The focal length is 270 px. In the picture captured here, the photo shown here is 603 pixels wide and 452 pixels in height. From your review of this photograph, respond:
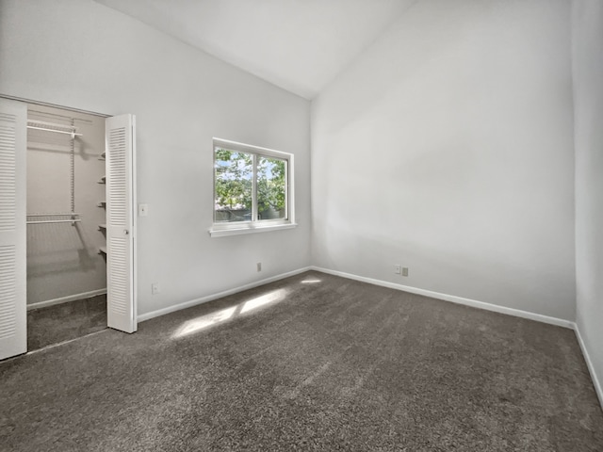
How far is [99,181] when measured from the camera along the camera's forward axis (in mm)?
3637

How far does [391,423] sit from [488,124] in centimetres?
314

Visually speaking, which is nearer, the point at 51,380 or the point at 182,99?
the point at 51,380

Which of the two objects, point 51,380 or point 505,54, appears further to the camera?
point 505,54

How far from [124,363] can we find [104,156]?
279 cm

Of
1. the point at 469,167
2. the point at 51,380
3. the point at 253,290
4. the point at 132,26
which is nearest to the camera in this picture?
the point at 51,380

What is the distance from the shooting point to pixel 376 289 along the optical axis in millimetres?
3803

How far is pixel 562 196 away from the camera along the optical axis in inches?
104

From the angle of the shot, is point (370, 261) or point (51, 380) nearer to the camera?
point (51, 380)

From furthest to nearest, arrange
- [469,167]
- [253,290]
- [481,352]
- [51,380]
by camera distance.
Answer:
[253,290] → [469,167] → [481,352] → [51,380]

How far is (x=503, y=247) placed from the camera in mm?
2965

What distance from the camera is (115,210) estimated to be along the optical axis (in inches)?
99.7

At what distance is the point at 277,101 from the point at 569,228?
3903 mm

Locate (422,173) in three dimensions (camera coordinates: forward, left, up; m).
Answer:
(3.51, -1.59, 0.69)

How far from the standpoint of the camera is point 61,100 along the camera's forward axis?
2.24m

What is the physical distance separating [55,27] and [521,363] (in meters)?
4.57

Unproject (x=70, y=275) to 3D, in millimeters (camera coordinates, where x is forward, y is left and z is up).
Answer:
(3430, 2973, -636)

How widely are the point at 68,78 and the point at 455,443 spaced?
373 centimetres

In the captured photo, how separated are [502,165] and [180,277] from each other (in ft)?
12.5

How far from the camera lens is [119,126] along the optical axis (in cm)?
247

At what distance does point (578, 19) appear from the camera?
227cm

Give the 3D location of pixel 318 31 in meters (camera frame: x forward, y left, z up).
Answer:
(3.48, -0.23, 2.54)

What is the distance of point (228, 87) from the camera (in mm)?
3461
